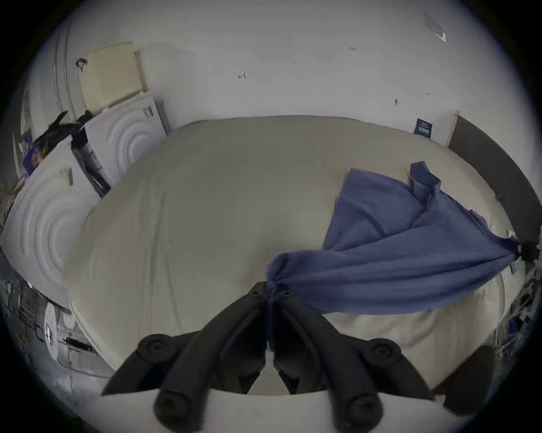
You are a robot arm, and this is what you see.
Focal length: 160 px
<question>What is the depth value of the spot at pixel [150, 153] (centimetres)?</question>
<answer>59.9 cm.</answer>
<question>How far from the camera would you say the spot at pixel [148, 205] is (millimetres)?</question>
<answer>338 mm.</answer>
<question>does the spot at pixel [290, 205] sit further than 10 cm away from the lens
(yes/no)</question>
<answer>Yes.</answer>
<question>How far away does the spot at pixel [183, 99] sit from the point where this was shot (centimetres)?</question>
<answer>80.1 cm.</answer>
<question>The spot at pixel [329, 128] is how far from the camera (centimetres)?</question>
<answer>62.2 cm.</answer>
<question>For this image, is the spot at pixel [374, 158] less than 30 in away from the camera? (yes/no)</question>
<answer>Yes.</answer>
